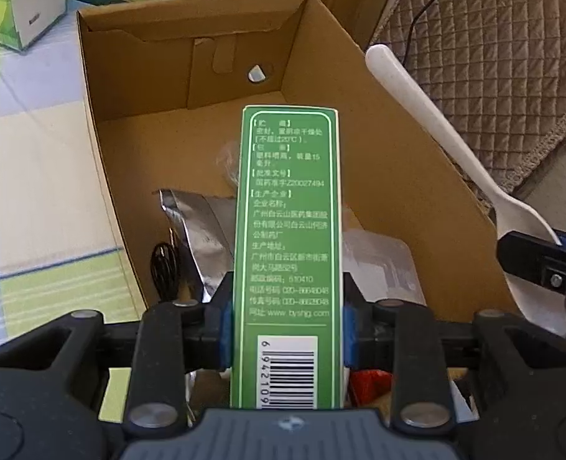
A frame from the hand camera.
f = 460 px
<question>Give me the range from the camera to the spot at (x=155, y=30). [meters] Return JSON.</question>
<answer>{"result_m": 0.348}</answer>
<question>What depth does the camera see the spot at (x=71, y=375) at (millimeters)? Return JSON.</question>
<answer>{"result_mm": 73}</answer>
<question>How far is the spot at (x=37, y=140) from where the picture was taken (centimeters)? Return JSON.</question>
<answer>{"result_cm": 38.7}</answer>
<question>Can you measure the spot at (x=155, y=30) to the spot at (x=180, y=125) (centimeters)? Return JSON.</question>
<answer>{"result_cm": 10.6}</answer>
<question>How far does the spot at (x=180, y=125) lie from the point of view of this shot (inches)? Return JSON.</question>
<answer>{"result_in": 17.1}</answer>
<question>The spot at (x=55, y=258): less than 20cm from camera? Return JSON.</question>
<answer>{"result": false}</answer>
